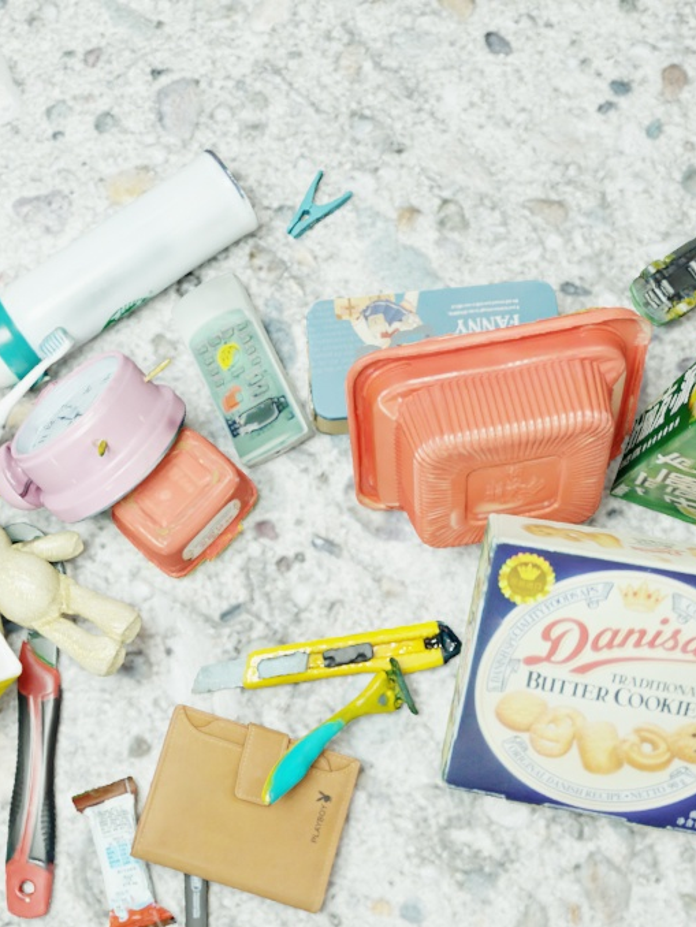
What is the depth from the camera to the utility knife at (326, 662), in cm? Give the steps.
Edge pixels: (194, 682), (460, 640)
Actual span parallel to the image plane ≈ 18.4 cm
Apparent span = sqrt((460 - 194)^2 + (682 - 640)^2) = 269 px
Focal length ≈ 1250 px
Distance from the camera = focal length * actual span / apparent span = 1250 * 18.4 / 269 = 85.5 cm
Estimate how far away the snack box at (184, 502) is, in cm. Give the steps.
Edge pixels: (229, 459), (143, 556)
Actual span parallel to the image plane ≈ 8.9 cm
Apparent span = sqrt((229 - 143)^2 + (556 - 459)^2) = 130 px
Distance from the camera = focal length * actual span / apparent span = 1250 * 8.9 / 130 = 85.6 cm
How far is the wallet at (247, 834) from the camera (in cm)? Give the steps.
Edge pixels: (152, 778), (341, 836)
Actual span parallel to the image plane ≈ 13.2 cm
Apparent span = sqrt((341 - 152)^2 + (836 - 778)^2) = 198 px
Distance from the camera = focal length * actual span / apparent span = 1250 * 13.2 / 198 = 83.3 cm
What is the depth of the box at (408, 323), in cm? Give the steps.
Edge pixels: (306, 336), (559, 312)
Actual span parallel to the image plane ≈ 17.5 cm
Apparent span = sqrt((559 - 306)^2 + (336 - 312)^2) = 254 px
Distance from the camera = focal length * actual span / apparent span = 1250 * 17.5 / 254 = 86.1 cm
